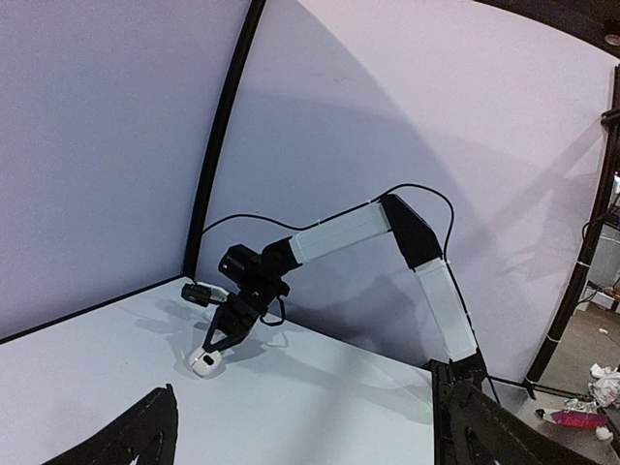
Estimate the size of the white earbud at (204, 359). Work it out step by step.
Actual span ≈ 4.5 cm
Opposite edges: (195, 350), (214, 369)
Apparent span = sqrt((214 - 195)^2 + (369 - 350)^2) = 27 px
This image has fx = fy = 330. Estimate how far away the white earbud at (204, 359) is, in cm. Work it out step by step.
Distance = focal length * actual span / apparent span = 330 * 4.5 / 27 = 55.0 cm
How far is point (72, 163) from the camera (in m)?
0.490
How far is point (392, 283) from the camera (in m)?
0.791
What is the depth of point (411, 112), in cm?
73.0
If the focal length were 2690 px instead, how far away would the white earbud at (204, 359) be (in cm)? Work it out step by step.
Distance = focal length * actual span / apparent span = 2690 * 4.5 / 27 = 448.3 cm
